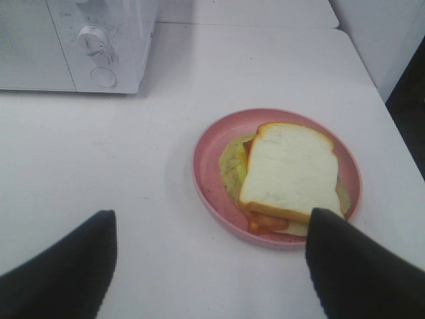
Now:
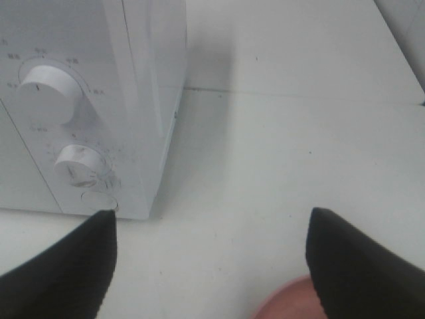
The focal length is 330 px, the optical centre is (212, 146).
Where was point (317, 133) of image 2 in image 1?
[257, 47]
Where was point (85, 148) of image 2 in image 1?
[95, 28]
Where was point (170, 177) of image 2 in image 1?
[150, 75]
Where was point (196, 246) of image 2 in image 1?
[172, 110]
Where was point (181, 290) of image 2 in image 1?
[163, 131]
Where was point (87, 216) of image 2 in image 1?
[94, 95]
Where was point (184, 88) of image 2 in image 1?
[157, 21]
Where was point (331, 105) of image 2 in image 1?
[269, 30]
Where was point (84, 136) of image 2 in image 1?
[95, 18]
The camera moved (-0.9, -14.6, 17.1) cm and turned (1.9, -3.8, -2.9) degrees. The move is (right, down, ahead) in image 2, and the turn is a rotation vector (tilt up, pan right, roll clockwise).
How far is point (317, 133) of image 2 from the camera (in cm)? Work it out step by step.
In image 1: (257, 47)
Lens distortion: small
With the camera's turn undone = (257, 47) rotated by (-1.9, 3.8, 2.9) degrees = (284, 61)
Disparity in y = 61 - 133 = -72 px
Pixels from centre = 61 - 146 = -85 px
Depth = (focal length · move down - pixels from centre · move ahead) / disparity = (330 · (-14.6) - (-85) · 17.1) / (-72) = (-4818 - (-1453.5)) / (-72) = -3364.5 / (-72) = 46.7 cm
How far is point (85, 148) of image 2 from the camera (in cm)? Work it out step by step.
In image 1: (95, 28)
Lens distortion: small
With the camera's turn undone = (95, 28) rotated by (-1.9, 3.8, 2.9) degrees = (126, 37)
Disparity in y = 37 - 148 = -111 px
Pixels from centre = 37 - 146 = -109 px
Depth = (focal length · move down - pixels from centre · move ahead) / disparity = (330 · (-14.6) - (-109) · 17.1) / (-111) = (-4818 - (-1863.9)) / (-111) = -2954.1 / (-111) = 26.6 cm
